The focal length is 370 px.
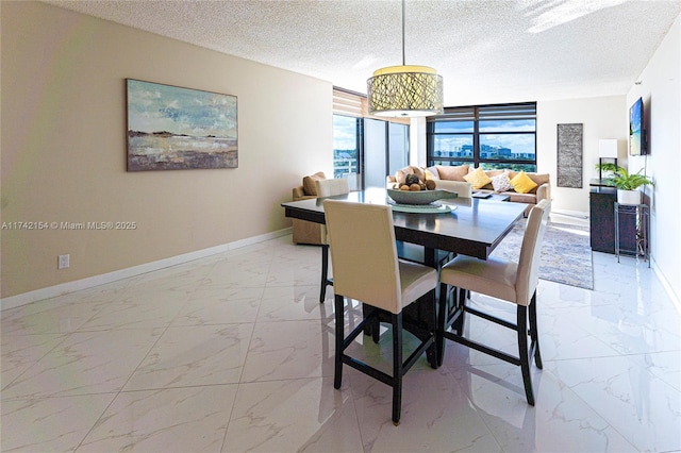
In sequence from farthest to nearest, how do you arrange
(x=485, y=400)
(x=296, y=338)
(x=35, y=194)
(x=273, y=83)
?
(x=273, y=83) → (x=35, y=194) → (x=296, y=338) → (x=485, y=400)

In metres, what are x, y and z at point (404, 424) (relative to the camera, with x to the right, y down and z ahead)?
(0.30, 0.92, 1.72)

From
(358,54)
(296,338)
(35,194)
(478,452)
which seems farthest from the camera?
(358,54)

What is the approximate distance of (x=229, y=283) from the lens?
3637 mm

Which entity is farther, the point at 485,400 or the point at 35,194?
the point at 35,194

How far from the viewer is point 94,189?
139 inches

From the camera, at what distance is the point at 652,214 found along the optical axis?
13.4 feet

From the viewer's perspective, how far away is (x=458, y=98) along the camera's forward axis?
788 cm

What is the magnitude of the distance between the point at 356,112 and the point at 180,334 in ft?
19.0

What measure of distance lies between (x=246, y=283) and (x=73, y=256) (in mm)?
1586

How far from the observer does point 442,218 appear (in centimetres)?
214

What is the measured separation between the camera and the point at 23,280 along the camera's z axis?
10.3ft

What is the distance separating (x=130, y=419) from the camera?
1761mm

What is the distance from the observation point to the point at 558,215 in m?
7.41

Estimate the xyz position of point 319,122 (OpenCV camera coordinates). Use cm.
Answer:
(-35, -174, 621)

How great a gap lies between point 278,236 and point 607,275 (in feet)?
13.4

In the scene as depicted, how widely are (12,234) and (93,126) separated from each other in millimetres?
1157

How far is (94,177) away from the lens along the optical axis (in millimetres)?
3521

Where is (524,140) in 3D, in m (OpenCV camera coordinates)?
(4.28, -2.00, 8.64)

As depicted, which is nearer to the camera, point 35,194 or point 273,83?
point 35,194

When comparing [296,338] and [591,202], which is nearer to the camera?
[296,338]

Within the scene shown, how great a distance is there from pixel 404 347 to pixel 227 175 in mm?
3369

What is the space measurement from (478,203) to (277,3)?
230 centimetres
